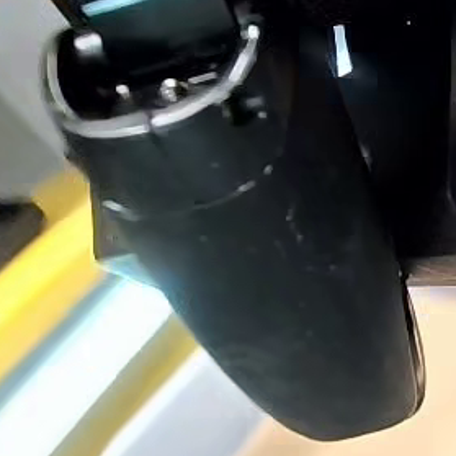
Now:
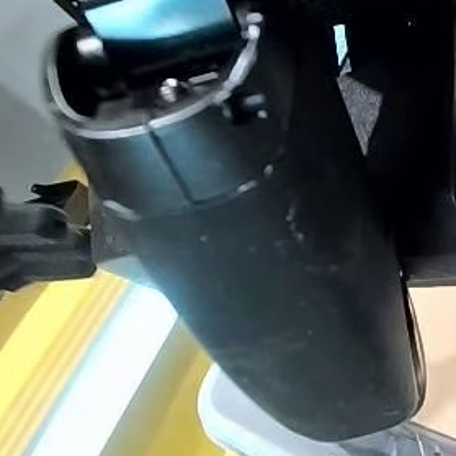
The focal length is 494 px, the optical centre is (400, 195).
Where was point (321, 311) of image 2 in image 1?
on the gripper
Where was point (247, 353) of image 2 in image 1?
on the gripper
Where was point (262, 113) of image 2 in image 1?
on the gripper
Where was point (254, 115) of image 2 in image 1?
on the gripper
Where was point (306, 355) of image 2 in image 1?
on the gripper
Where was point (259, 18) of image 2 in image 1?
on the gripper
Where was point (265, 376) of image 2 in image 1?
on the gripper
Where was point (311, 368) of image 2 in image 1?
on the gripper
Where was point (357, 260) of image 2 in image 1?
on the gripper
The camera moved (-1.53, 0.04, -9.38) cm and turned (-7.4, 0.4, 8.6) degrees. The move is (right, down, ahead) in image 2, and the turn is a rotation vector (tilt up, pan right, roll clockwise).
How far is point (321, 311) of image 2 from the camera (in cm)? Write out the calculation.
Same point in image 1: it moves with the camera, so can't triangulate
Estimated depth ≈ 6.3 cm
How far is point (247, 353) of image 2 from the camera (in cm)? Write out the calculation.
Same point in image 1: it moves with the camera, so can't triangulate
Estimated depth ≈ 6.6 cm
